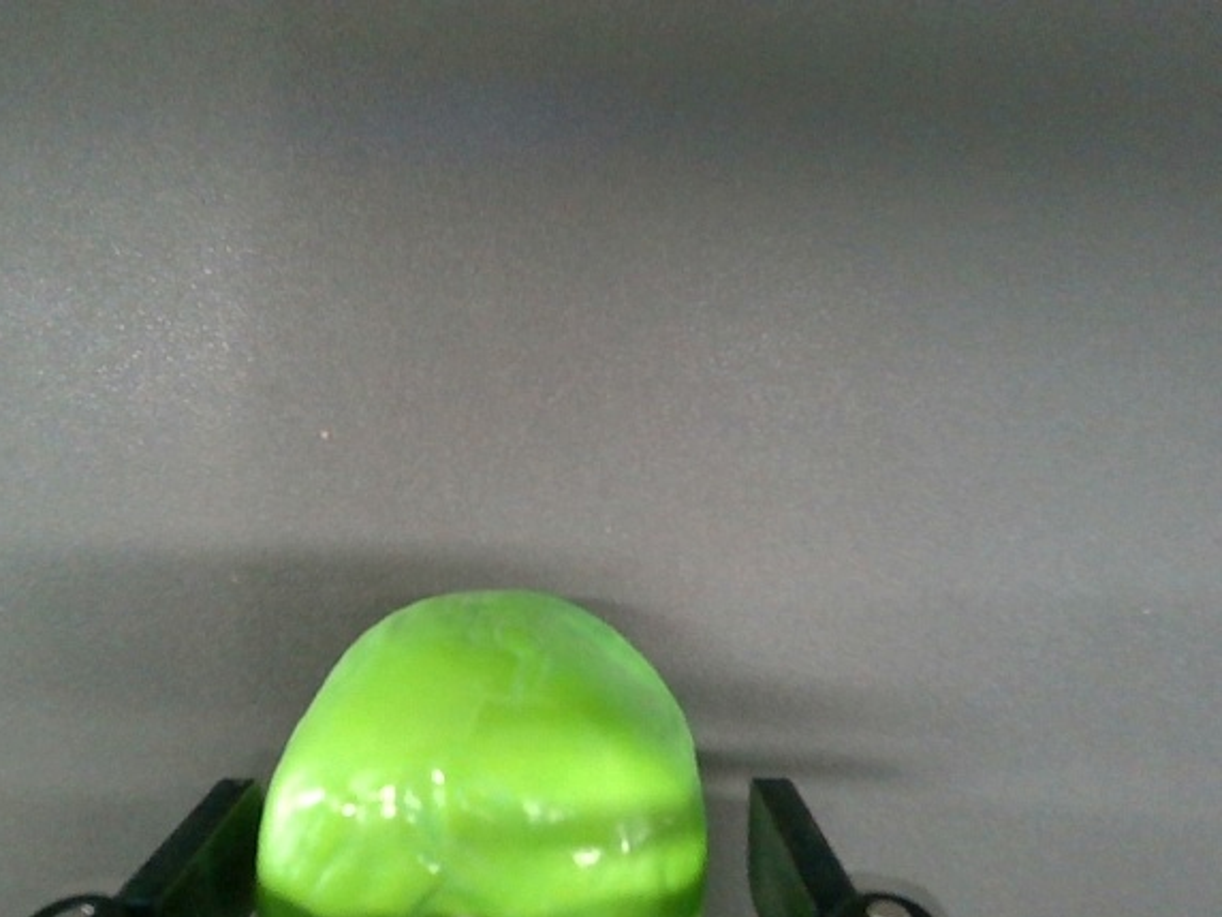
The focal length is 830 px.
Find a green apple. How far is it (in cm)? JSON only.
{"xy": [483, 845], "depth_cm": 10.8}
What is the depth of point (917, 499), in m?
0.171
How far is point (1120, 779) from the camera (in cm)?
17.3
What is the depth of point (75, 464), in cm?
17.5
